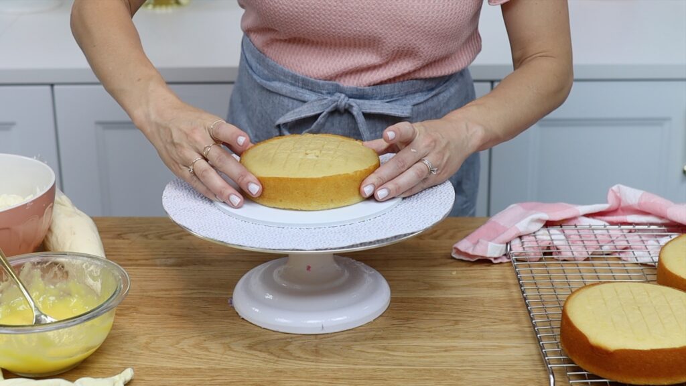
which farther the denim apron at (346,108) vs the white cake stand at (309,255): The denim apron
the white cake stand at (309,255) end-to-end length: 0.28 meters
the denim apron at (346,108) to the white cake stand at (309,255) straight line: 0.33 meters
